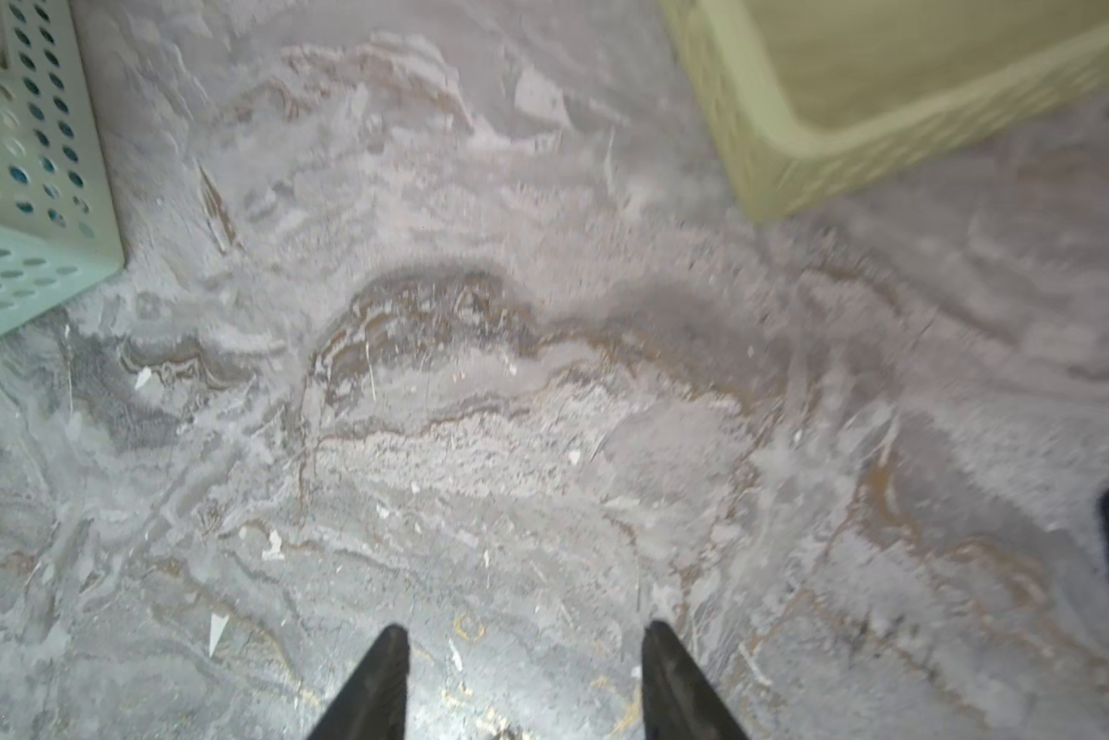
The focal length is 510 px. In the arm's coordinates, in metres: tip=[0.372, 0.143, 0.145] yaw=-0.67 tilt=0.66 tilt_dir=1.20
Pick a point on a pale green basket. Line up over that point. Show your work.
Pale green basket: at (22, 237)
Spot straight below the gripper: (588, 535)
Error right in the image ~ -0.255 m
Error up in the image ~ 0.128 m
Image right, in the arm's axes = (cos(yaw), sin(yaw)) = (cos(-0.67), sin(-0.67)) = (0.784, -0.621)
Image up, in the arm's axes = (-sin(yaw), cos(yaw)) = (0.621, 0.784)
Move = error right * image right + error up * image up = -0.255 * (0.784, -0.621) + 0.128 * (0.621, 0.784) = (-0.120, 0.259) m
New position = tip + move = (0.372, 0.143) + (-0.120, 0.259) = (0.252, 0.402) m
Distance to move = sqrt((-0.120)**2 + 0.259**2) = 0.285 m
Lined up before moving (within 0.02 m)? 0.285 >= 0.02, so no
